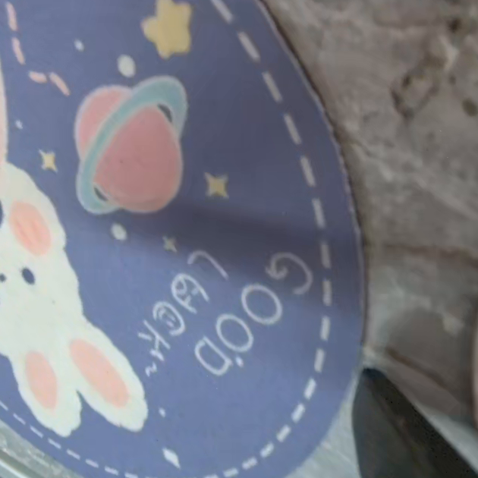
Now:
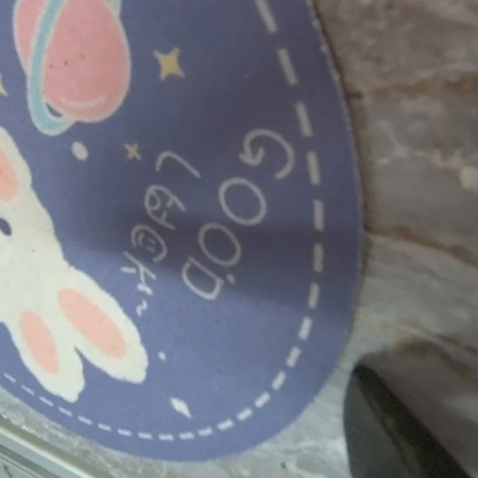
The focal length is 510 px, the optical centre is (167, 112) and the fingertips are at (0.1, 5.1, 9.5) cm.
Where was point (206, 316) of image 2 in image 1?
[210, 387]
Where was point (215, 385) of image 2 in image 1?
[207, 444]
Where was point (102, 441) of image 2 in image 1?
[85, 475]
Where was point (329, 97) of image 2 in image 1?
[349, 244]
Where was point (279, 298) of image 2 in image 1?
[279, 385]
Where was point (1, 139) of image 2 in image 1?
[43, 204]
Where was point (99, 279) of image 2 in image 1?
[115, 338]
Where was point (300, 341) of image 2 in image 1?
[292, 421]
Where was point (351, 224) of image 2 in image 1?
[351, 340]
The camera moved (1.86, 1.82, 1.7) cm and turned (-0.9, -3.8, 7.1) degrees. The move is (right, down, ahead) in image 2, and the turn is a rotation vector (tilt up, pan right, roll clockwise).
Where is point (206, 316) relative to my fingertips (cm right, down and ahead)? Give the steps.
Match in image 1: (210, 387)
Lens distortion: small
With the camera's turn undone = (210, 387) rotated by (0.9, 3.8, -7.1) degrees = (277, 370)
Parallax in x = 277 - 206 = 71 px
Pixels from centre = 277 - 167 = 110 px
Depth = (focal length × move right - pixels from centre × move ahead) / parallax = (510 × 1.86 - 110 × 1.7) / 71 = (948.6 - 187) / 71 = 761.6 / 71 = 10.7 cm
Right of the camera ≈ 0.8 cm
Down from the camera ≈ 4.0 cm
Offset = (right, down, depth) - fingertips = (0.8, 4.0, 10.7) - (0.1, 5.1, 9.5) = (0.7, -1.1, 1.2) cm
Would closing now pinch that exact spot? no
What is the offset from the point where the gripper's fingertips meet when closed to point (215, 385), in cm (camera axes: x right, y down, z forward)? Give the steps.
Match in image 1: (207, 444)
Lens distortion: small
With the camera's turn undone = (207, 444) rotated by (0.9, 3.8, -7.1) degrees = (281, 426)
Parallax in x = 281 - 215 = 66 px
Pixels from centre = 281 - 167 = 114 px
Depth = (focal length × move right - pixels from centre × move ahead) / parallax = (510 × 1.86 - 114 × 1.7) / 66 = (948.6 - 193.8) / 66 = 754.8 / 66 = 11.4 cm
Right of the camera ≈ 1.1 cm
Down from the camera ≈ 5.7 cm
Offset = (right, down, depth) - fingertips = (1.1, 5.7, 11.4) - (0.1, 5.1, 9.5) = (1.0, 0.6, 1.9) cm
Would closing now pinch that exact spot? maybe
